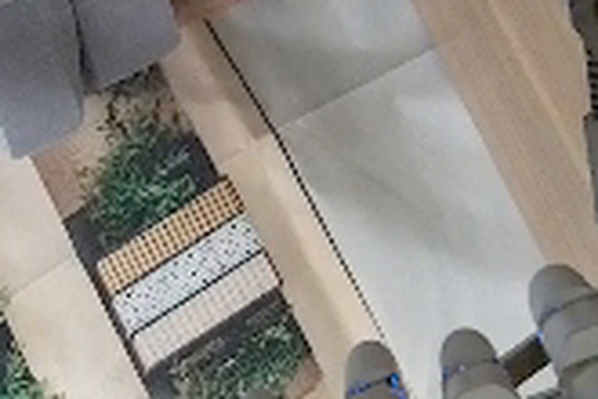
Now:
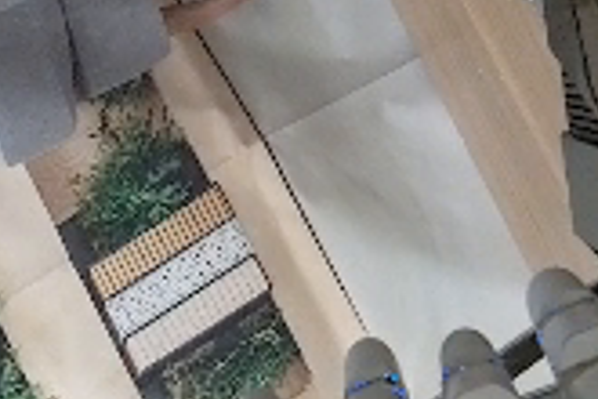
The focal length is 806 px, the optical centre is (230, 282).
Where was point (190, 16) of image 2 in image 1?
[200, 6]
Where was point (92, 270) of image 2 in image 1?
[99, 265]
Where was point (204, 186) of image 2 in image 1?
[214, 180]
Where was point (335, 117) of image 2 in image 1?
[347, 110]
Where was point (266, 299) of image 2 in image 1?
[276, 295]
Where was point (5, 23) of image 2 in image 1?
[12, 14]
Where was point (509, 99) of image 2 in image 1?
[527, 87]
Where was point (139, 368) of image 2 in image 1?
[146, 364]
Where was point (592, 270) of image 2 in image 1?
out of view
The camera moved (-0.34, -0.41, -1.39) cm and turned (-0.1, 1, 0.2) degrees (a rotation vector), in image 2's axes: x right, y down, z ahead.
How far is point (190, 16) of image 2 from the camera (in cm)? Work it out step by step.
Match in image 1: (200, 6)
Lens distortion: small, but non-square pixels can throw off triangulation
Depth by eye ≈ 71.2 cm
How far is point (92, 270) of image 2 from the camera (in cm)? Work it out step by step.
Match in image 1: (99, 265)
Lens distortion: small
Corrected for the turn = (99, 265) rotated by (0.1, -1, -0.2) degrees = (84, 264)
Shift in x = 84 − 92 = -8 px, too small to triangulate
Depth by eye ≈ 66.3 cm
